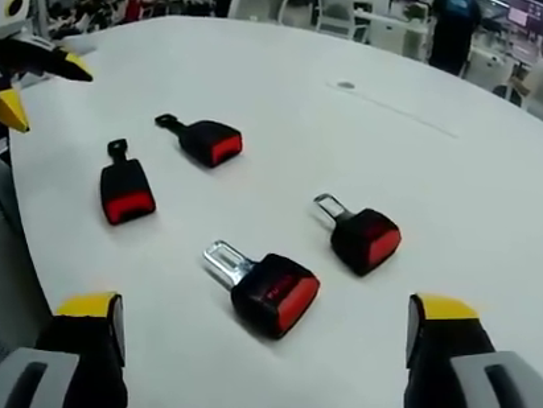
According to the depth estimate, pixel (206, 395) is 149 mm from the camera.
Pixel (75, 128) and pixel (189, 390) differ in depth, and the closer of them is pixel (189, 390).
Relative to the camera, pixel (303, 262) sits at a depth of 236 mm.
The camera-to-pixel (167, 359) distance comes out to 164 mm.
